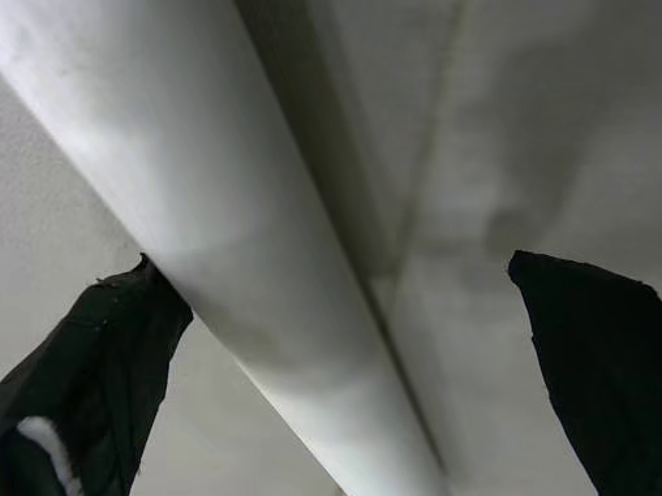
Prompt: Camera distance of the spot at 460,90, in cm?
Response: 9.0 centimetres.

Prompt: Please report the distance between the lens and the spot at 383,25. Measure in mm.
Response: 82 millimetres.

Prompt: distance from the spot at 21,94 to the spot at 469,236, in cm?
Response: 8.6 centimetres.

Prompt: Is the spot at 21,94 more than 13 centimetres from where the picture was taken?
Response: No.

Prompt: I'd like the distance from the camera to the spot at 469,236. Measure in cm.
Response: 11.4 centimetres.

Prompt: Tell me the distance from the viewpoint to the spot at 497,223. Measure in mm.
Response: 111 millimetres.

